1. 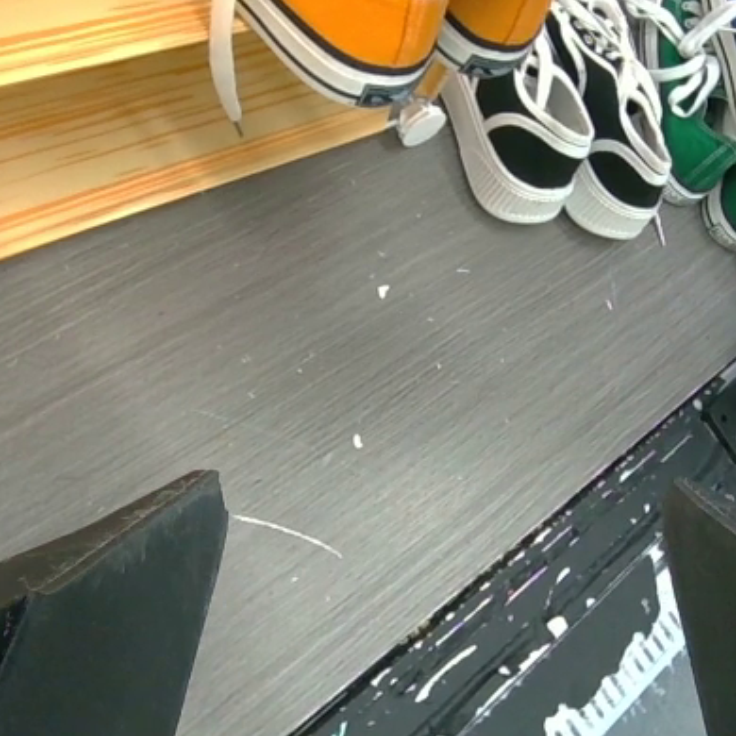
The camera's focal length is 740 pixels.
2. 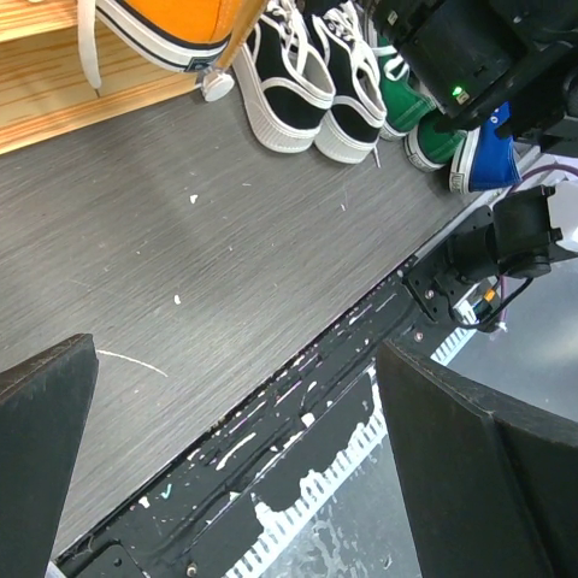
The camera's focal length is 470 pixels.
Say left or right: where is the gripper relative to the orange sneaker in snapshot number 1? left
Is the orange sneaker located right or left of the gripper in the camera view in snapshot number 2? left
